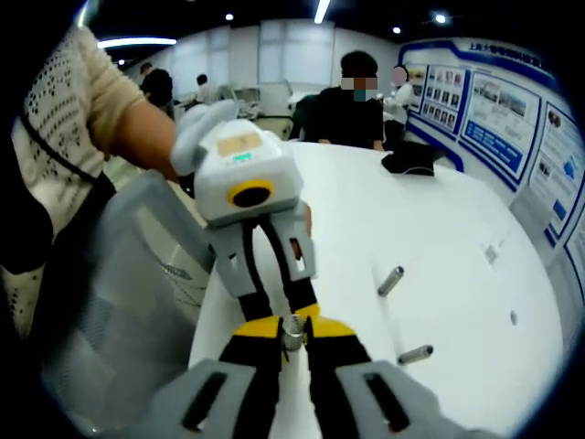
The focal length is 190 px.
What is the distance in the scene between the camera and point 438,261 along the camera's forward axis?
281 millimetres

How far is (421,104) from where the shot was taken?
7.809 ft

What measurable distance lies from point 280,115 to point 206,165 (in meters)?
4.581

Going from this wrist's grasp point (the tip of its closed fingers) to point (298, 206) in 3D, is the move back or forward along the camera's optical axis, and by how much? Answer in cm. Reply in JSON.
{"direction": "forward", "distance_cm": 3.3}

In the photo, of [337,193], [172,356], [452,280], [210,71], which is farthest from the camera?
[210,71]

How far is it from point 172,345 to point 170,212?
0.635 feet

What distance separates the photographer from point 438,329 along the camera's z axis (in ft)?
0.621

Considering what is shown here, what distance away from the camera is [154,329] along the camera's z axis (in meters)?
0.172

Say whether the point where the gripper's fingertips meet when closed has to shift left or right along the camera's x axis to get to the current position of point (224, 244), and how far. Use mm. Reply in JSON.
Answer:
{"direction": "left", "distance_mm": 59}

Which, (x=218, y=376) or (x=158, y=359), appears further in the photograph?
(x=158, y=359)

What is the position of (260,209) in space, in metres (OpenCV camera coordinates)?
(-0.026, -0.012, 0.142)

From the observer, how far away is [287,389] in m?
0.149

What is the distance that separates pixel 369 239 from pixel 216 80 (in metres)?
4.664

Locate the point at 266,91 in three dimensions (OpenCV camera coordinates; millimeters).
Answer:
(-653, -2990, 3503)

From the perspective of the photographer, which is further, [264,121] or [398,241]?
[264,121]

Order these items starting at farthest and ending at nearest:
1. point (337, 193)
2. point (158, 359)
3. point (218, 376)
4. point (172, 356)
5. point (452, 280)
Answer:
1. point (337, 193)
2. point (452, 280)
3. point (172, 356)
4. point (158, 359)
5. point (218, 376)

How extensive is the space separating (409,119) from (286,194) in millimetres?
4100

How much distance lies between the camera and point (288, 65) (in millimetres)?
3063

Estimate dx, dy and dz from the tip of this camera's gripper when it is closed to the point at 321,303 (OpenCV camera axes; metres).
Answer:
(0.028, 0.036, 0.104)

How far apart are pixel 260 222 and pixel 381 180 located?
426 mm

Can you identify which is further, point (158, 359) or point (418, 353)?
point (158, 359)

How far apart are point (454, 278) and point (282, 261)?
0.321 metres

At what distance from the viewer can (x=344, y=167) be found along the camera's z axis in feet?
1.685

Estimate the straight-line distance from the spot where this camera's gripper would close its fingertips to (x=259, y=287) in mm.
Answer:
40

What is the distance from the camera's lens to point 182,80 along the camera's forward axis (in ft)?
9.308

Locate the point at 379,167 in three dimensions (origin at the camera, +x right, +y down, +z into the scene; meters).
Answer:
(0.260, -0.180, 0.536)

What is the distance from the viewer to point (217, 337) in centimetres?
18.6
